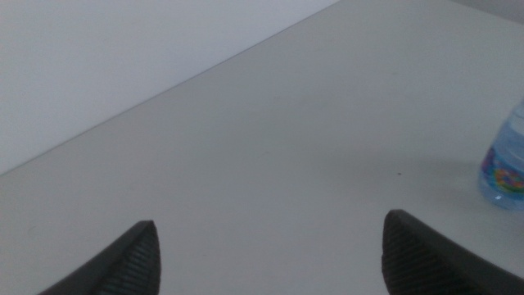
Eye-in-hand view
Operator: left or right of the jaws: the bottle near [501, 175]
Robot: Right.
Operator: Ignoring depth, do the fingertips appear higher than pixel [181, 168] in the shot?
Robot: No.
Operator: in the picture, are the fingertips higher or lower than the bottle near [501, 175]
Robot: Lower.
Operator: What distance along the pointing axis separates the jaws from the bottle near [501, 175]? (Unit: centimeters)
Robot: 20.1 centimeters.
